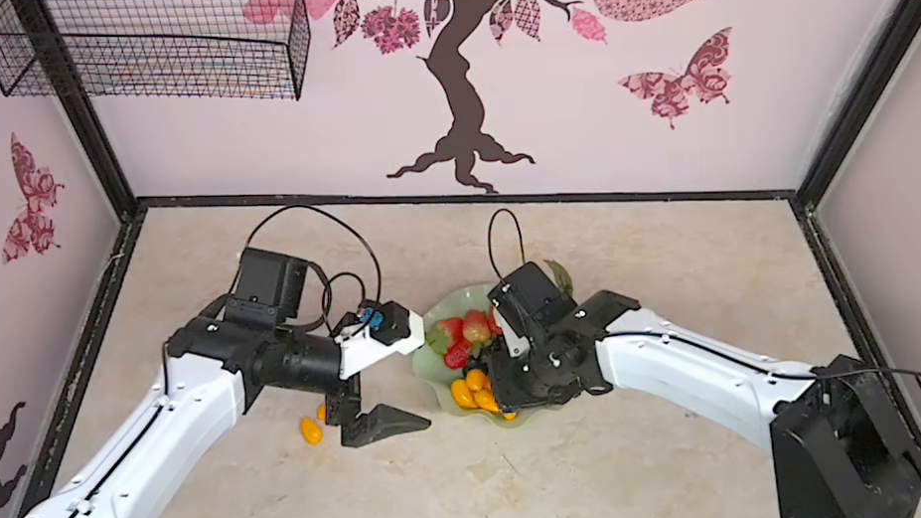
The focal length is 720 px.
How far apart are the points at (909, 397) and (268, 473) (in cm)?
91.4
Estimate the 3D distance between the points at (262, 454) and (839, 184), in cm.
102.1
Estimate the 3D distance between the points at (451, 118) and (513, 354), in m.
0.479
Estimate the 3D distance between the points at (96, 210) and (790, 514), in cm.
110.6
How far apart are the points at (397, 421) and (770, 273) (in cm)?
72.4
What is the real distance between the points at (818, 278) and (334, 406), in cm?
81.6
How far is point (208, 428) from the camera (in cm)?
54.8
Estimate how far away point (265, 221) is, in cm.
66.3
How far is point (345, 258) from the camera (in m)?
1.169
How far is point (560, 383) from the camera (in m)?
0.762
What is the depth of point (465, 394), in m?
0.950
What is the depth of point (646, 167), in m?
1.236
